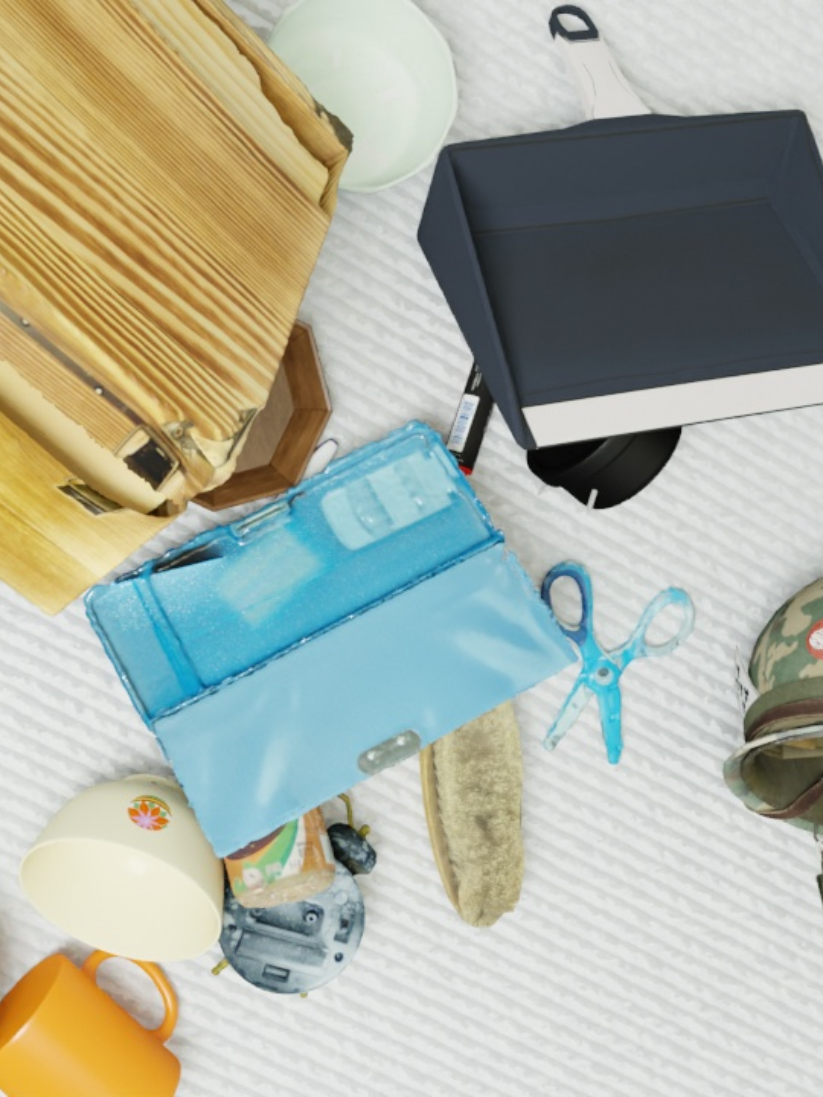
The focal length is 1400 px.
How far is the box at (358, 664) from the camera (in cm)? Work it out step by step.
Edge pixels: (149, 730), (502, 533)
Real size ≈ 22.6 cm
Size in the image = √((502 − 149)² + (730 − 533)²) = 404 px
Depth = focal length × real size / size in the image = 1400 × 22.6 / 404 = 78.3 cm
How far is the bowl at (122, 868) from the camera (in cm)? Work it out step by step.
Edge pixels: (19, 868), (223, 868)
Real size ≈ 11.7 cm
Size in the image = 223 − 19 = 204 px
Depth = focal length × real size / size in the image = 1400 × 11.7 / 204 = 80.3 cm
